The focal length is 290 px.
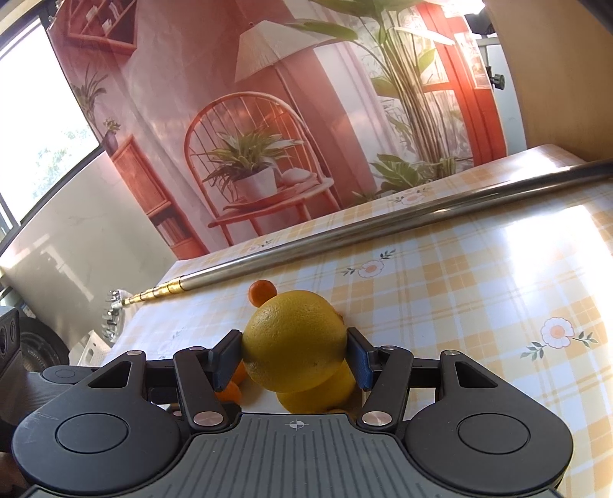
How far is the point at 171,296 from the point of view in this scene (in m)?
0.54

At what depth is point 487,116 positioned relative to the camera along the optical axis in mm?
505

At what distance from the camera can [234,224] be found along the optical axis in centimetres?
95.2

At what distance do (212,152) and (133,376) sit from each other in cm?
83.9

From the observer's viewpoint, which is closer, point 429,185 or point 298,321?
point 298,321

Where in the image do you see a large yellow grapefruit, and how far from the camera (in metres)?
(294, 338), 0.119 metres

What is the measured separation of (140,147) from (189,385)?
1013 millimetres

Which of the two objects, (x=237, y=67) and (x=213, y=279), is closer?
(x=213, y=279)

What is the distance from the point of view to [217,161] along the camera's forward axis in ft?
2.66

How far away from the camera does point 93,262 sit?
3.889 feet

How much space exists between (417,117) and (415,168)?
5.45 inches

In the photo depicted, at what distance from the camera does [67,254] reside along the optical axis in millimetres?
1112

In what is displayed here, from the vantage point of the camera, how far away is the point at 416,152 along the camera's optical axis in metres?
0.64

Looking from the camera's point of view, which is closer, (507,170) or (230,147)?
(507,170)

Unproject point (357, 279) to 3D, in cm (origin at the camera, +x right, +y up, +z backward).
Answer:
(7.2, -1.3, -32.2)

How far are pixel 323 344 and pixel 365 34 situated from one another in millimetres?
694

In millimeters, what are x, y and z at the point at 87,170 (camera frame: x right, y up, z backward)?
(-972, 458, -1036)

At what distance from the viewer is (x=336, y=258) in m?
0.37
